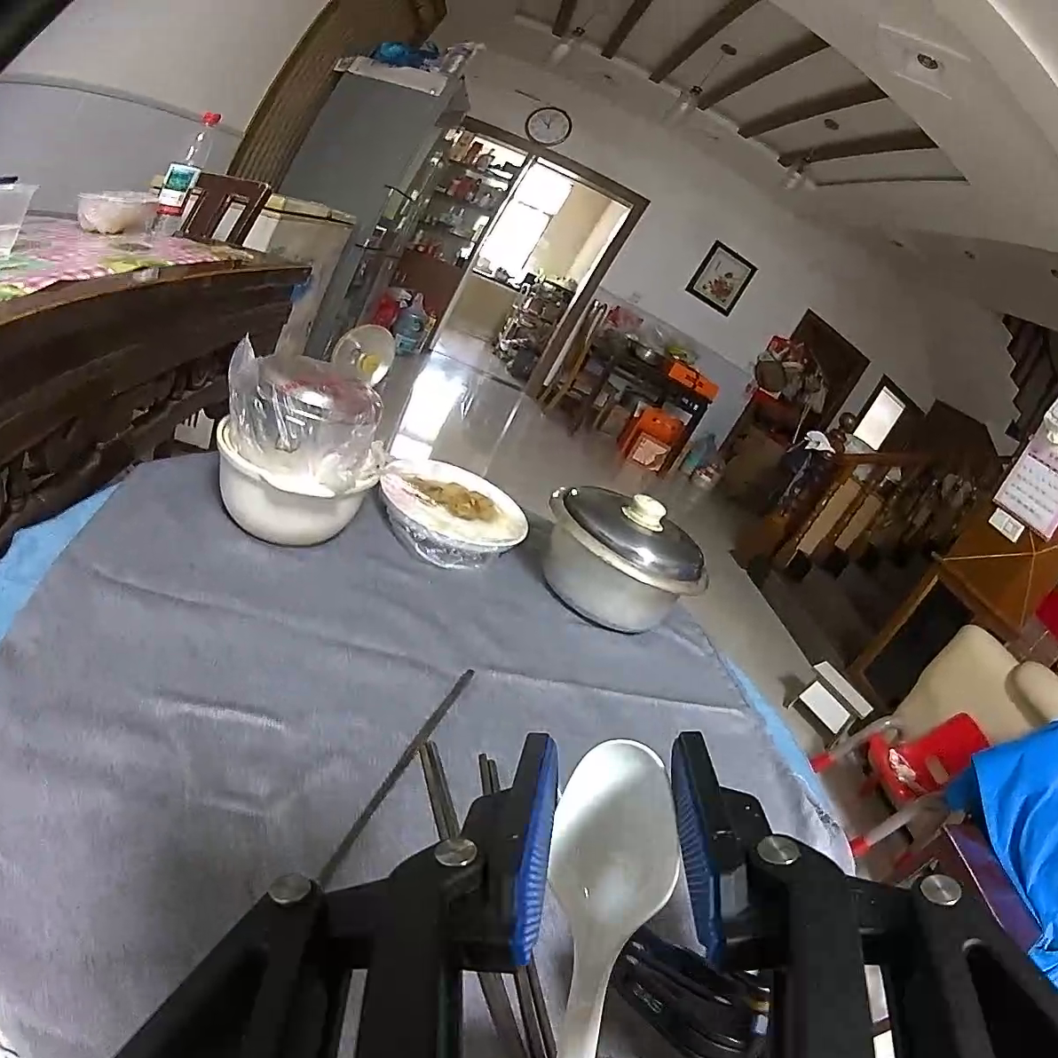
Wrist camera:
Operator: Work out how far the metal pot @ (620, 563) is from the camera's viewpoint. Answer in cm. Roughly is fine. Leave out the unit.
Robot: 59
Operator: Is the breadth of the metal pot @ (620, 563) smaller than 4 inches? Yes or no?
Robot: no
